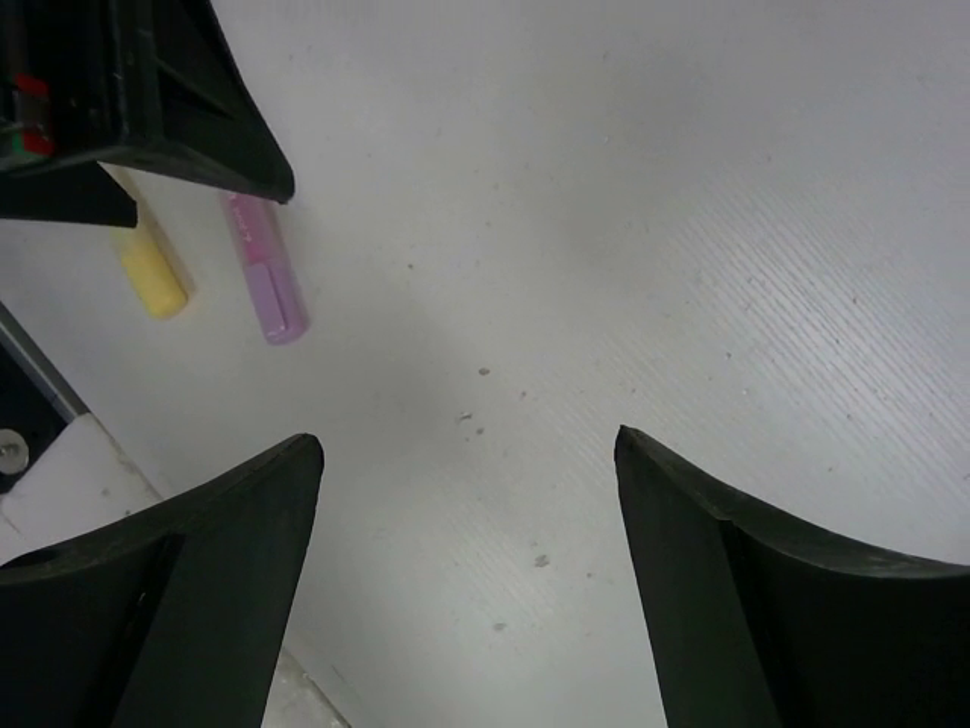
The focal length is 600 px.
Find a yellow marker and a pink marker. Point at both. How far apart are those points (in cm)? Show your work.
Yellow marker: at (140, 246), depth: about 34.5 cm
Pink marker: at (267, 269), depth: about 33.0 cm
Difference in the image plane: about 8.2 cm
Depth difference = 34.5 - 33.0 = 1.5 cm
Total distance = sqrt(difference in the image plane^2 + depth difference^2) = sqrt(8.2^2 + 1.5^2) = 8.3 cm
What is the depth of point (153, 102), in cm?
15.4
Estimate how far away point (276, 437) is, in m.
0.353
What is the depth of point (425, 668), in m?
0.346
